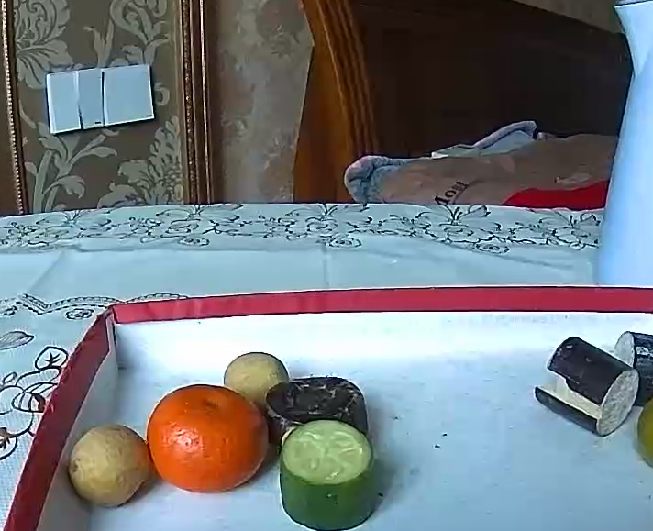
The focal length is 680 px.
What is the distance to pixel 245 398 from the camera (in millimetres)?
250

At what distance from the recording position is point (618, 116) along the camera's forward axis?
2.243 metres

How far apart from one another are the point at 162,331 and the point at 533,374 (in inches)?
7.29

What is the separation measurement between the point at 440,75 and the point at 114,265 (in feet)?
3.716

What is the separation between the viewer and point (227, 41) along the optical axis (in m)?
1.190

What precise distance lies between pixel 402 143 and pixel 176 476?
1.193 metres

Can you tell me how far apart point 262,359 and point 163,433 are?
7.0 cm

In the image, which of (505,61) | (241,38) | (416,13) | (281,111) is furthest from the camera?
(505,61)

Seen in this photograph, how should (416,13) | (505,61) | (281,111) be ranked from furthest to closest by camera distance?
(505,61) > (416,13) > (281,111)

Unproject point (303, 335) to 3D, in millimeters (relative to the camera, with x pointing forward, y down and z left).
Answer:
(342, 35, 12)

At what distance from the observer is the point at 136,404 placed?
0.986 ft

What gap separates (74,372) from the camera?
0.871ft

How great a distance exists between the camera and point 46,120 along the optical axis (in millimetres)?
922

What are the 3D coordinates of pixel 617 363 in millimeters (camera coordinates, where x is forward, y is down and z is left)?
(275, 38, -125)

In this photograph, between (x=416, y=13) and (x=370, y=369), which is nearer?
(x=370, y=369)

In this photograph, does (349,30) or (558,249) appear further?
(349,30)

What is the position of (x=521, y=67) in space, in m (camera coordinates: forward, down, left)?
(1.730, -0.539, -0.513)

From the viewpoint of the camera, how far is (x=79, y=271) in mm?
479

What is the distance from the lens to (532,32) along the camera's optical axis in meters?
1.803

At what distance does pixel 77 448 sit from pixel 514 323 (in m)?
0.235

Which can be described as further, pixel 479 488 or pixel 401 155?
pixel 401 155

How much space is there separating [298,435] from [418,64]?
4.242 feet

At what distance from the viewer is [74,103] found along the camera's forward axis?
946mm
